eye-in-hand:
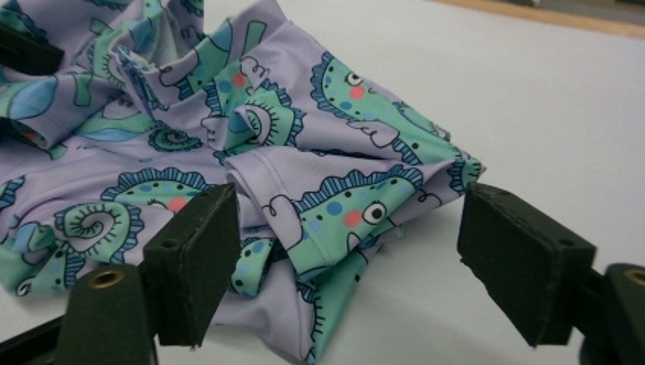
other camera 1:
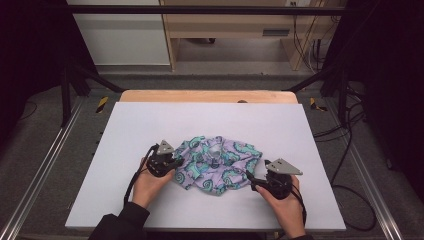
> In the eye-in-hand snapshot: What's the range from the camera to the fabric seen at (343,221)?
The depth is 13 cm.
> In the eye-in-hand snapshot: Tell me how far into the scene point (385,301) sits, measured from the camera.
About 14 cm from the camera.
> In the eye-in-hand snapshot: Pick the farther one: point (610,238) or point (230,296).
My answer is point (610,238).
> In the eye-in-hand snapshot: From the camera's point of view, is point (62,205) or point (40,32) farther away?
Point (40,32) is deeper.
